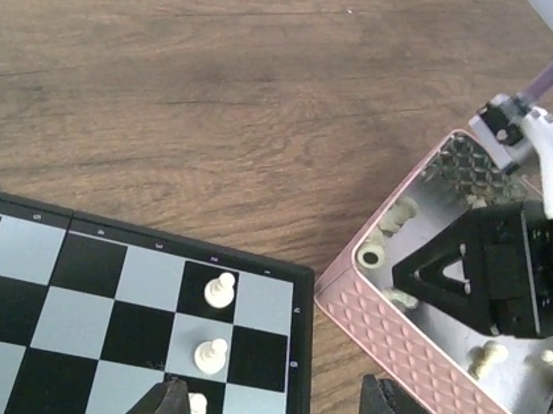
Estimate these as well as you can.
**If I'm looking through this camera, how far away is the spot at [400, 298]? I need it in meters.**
0.335 m

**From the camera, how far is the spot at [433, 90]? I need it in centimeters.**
48.4 cm

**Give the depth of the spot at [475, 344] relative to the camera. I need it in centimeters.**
34.5 cm

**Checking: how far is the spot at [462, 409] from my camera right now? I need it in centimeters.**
28.8 cm

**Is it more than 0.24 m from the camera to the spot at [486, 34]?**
yep

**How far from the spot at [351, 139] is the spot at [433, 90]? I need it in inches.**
5.0 in

